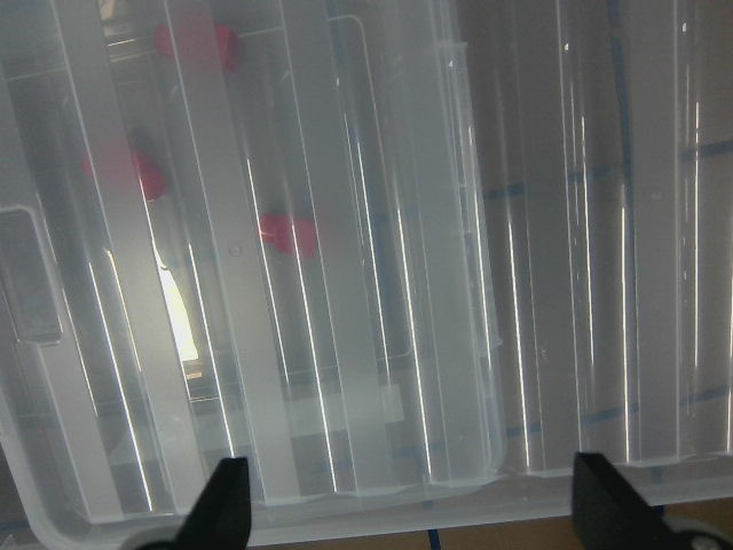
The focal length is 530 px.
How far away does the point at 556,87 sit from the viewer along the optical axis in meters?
0.465

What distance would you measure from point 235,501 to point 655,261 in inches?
18.97

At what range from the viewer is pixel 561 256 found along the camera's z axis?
1.634 feet

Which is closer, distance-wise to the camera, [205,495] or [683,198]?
[205,495]

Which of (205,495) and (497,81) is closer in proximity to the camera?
(205,495)

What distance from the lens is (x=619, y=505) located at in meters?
0.118

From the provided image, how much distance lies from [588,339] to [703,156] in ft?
0.647

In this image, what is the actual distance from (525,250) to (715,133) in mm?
197

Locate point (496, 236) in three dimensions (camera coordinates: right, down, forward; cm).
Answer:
(11.5, -3.2, 49.4)

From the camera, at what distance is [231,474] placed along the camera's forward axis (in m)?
0.133

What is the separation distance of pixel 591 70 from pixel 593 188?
103 mm

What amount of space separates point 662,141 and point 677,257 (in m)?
0.110

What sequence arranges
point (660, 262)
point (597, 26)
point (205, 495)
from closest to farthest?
point (205, 495)
point (597, 26)
point (660, 262)

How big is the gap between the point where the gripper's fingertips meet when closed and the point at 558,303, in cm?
38.8

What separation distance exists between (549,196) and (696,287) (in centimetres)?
17.2

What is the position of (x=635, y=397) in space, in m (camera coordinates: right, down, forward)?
(0.263, 0.126, 0.530)

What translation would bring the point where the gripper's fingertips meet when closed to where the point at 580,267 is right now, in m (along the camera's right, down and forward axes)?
(0.185, -0.064, 0.341)

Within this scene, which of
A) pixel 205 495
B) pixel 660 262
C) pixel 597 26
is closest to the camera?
pixel 205 495

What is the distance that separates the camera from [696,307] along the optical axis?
1.677 feet

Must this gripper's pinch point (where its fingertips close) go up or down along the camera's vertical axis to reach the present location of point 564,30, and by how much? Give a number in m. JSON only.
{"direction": "up", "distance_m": 0.268}

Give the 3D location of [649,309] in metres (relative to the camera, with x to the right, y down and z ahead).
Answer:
(0.267, 0.037, 0.511)

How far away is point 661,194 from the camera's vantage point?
1.596ft

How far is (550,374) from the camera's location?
1.720 feet

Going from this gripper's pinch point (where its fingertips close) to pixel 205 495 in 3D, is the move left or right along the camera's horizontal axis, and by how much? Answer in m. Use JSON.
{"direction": "left", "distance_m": 0.050}

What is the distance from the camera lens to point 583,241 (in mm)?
495

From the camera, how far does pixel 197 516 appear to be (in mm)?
114

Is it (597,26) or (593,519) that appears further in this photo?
(597,26)
